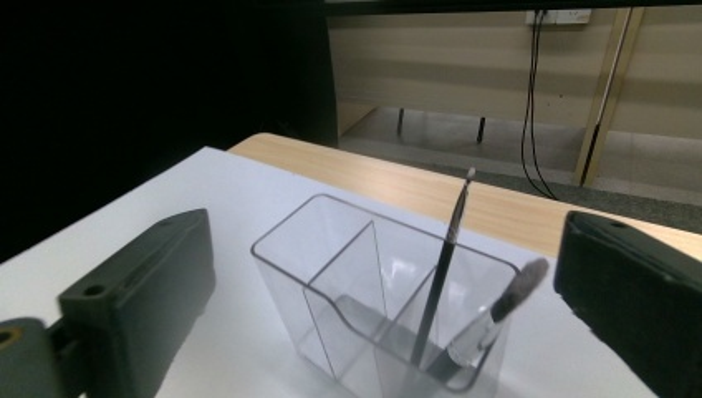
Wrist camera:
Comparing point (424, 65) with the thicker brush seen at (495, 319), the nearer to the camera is the thicker brush seen at (495, 319).
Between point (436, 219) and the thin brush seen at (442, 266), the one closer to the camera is the thin brush seen at (442, 266).
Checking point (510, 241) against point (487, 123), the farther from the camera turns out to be point (487, 123).
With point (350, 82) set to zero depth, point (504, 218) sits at -1.28m.
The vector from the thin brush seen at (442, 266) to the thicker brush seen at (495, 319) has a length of 0.06m.
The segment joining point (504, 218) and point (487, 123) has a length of 1.68m.
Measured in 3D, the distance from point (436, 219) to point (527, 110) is 1.10m.
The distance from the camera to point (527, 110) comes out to 1.24m.
